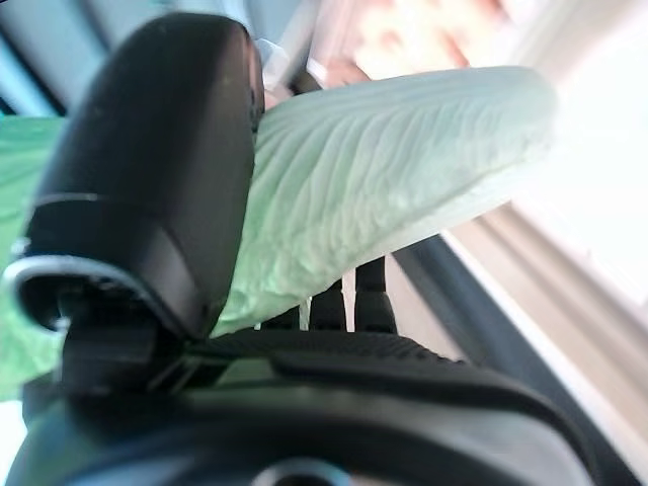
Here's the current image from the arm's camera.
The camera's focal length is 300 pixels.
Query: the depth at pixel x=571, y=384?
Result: 0.260 m from the camera.
